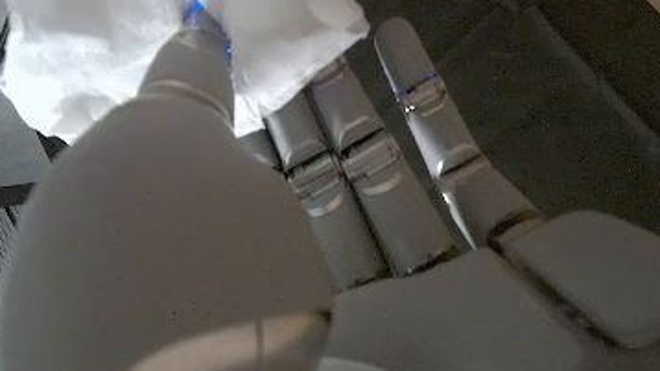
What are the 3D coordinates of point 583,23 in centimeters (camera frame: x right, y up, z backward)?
(25.7, 15.3, -43.6)

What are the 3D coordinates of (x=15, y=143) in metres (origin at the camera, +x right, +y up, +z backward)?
(-1.020, 0.126, -1.263)

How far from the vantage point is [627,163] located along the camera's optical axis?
17.03 inches

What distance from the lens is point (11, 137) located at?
4.059 feet

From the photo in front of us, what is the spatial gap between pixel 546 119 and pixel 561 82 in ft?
0.121

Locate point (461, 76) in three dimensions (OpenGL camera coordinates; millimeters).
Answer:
(149, 115, -480)

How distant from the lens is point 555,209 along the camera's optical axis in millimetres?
456

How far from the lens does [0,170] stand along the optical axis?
1.312 metres

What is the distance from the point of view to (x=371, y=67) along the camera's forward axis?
1.734ft

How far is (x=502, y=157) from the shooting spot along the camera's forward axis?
47.1 cm

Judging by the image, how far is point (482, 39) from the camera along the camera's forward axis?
470 mm

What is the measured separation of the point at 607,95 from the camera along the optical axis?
434mm

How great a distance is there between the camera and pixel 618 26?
0.427 metres
